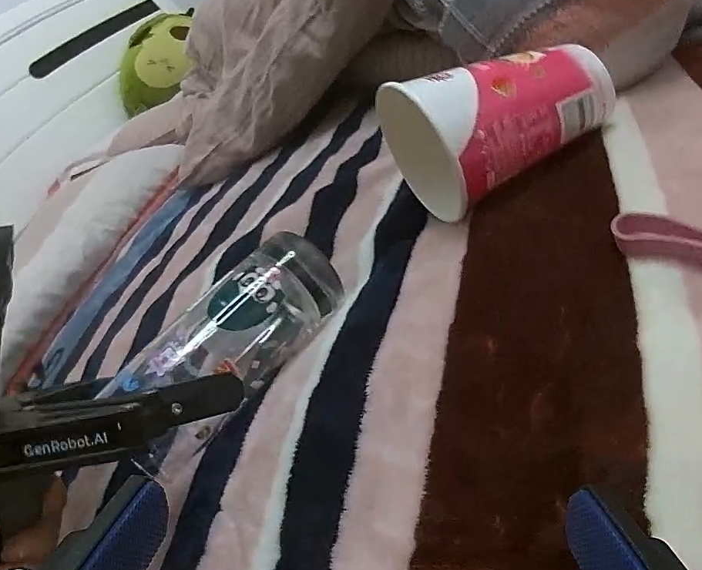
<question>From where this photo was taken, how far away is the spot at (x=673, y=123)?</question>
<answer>~21.6 cm.</answer>
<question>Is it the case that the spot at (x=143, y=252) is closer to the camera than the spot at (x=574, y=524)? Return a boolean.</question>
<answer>False</answer>
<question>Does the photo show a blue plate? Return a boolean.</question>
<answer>False</answer>
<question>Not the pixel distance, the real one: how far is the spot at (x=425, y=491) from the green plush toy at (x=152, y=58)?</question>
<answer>~122.2 cm.</answer>
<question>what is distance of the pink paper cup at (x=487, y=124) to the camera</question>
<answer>~21.0 cm.</answer>
